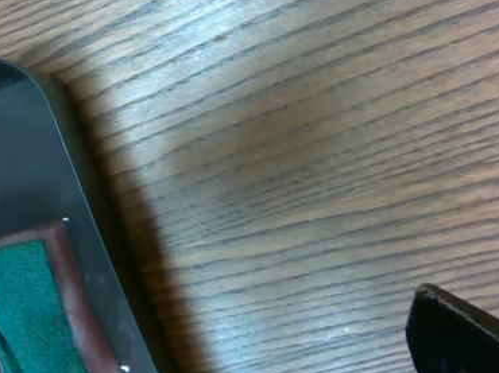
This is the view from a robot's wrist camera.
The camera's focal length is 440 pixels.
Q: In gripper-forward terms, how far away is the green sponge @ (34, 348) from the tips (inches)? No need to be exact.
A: About 3 inches along the axis.
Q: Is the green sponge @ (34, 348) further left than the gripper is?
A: Yes.
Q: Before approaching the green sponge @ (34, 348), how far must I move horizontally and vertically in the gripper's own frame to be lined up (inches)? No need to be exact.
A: Shift 3 inches to the left and 4 inches down.
